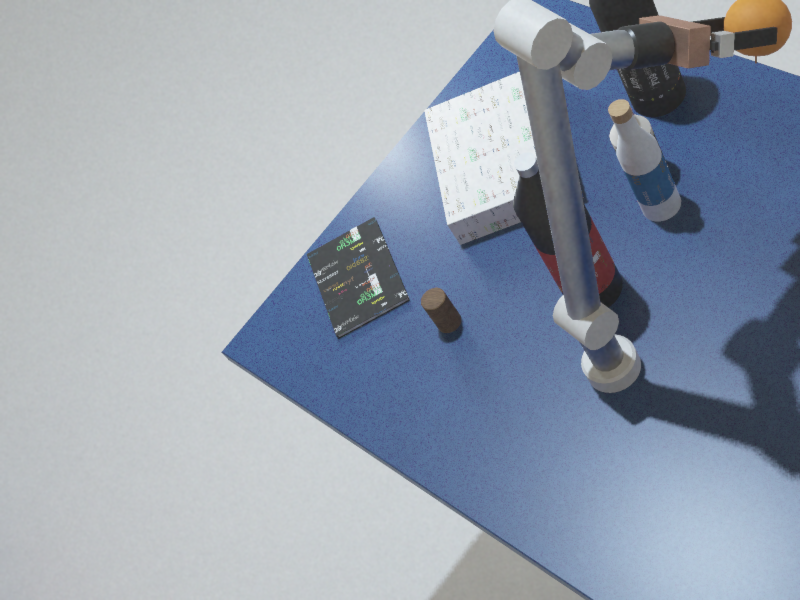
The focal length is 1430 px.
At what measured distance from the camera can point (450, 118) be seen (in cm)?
234.3

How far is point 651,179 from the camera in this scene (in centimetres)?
205.3

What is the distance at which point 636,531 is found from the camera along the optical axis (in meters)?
1.874

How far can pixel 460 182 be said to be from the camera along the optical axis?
2.257 meters

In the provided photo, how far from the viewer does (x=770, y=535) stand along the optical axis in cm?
179.8

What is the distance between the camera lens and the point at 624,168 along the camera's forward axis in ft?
6.723

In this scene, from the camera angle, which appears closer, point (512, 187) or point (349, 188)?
point (512, 187)

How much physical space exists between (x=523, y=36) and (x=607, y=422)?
0.642 meters

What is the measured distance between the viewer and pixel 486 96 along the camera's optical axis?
92.01 inches

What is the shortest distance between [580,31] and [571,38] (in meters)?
0.117

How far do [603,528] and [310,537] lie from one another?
55.29 inches

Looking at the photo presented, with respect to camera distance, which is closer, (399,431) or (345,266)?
(399,431)

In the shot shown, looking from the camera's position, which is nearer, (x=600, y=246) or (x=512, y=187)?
(x=600, y=246)

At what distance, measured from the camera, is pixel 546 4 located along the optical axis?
2.481m

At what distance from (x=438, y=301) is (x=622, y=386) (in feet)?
1.022

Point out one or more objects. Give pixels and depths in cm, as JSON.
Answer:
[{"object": "cylinder", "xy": [441, 310], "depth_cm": 213.0}, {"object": "bottle", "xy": [644, 165], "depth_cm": 202.8}]

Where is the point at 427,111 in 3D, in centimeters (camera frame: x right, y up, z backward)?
(4.6, 31.3, -237.3)

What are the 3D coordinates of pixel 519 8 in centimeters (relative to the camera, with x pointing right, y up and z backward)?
(13.1, 32.1, -157.3)
